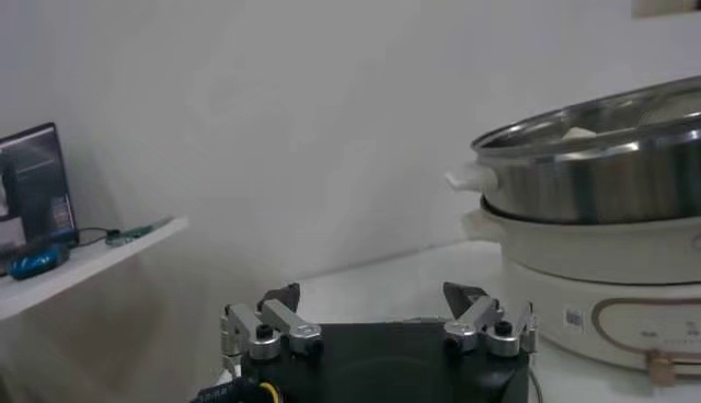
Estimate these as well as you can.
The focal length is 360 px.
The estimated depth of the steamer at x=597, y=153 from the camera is 0.27m.
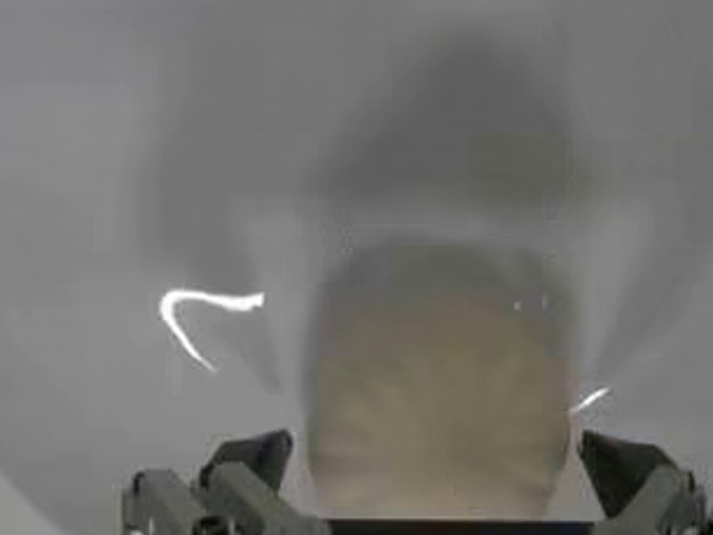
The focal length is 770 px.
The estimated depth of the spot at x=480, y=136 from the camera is 0.23m.
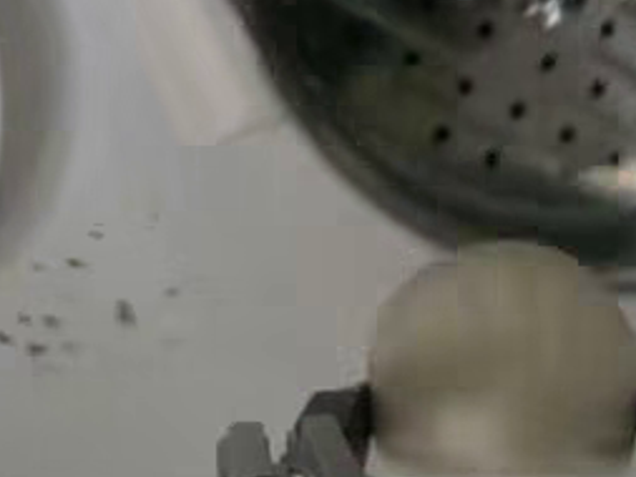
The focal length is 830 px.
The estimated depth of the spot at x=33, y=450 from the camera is 0.55m.
